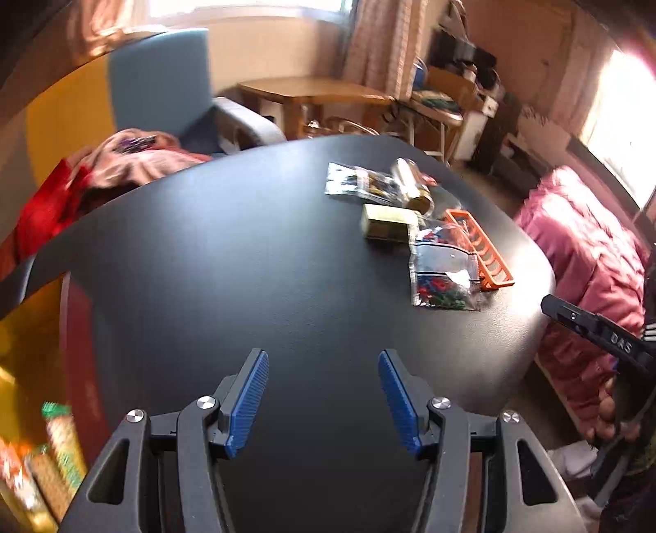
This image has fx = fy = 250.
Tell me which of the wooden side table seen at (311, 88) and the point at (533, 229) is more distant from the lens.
The wooden side table seen at (311, 88), I'd say.
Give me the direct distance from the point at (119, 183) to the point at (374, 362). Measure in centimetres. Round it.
Straight line: 59 cm.
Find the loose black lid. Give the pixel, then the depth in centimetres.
I can't see the loose black lid here.
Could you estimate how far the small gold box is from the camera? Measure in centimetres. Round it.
Depth: 28 cm.
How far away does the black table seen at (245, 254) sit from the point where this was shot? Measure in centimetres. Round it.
27 cm, roughly.
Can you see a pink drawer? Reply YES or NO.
NO.
